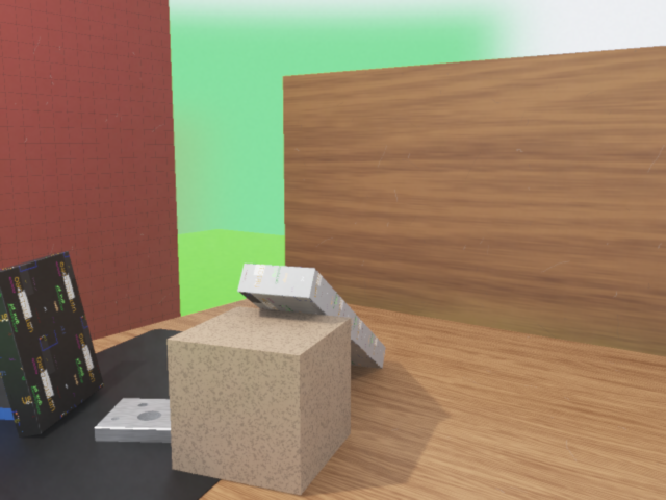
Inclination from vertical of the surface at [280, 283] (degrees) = 31°
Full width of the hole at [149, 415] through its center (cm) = 2.0cm
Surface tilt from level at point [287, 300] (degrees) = 32°
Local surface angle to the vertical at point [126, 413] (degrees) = 90°
